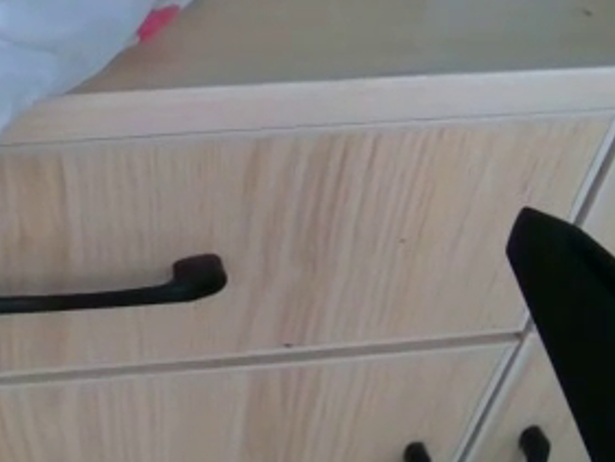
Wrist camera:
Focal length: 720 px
What distance separates pixel (71, 110) from the camera, in mm? Tell me briefly.
223 millimetres, roughly.
Estimate how far from the lens pixel (156, 117) is. [mm] Tell me briefly.
Depth: 233 millimetres.
Find the distance between pixel (473, 14) and the camera. [mm] Tell me briefly.
Pixel (473, 14) sits about 305 millimetres away.
which of pixel (600, 355) and pixel (1, 421) does the camera see from farther away
Tell me briefly.
Pixel (1, 421) is more distant.
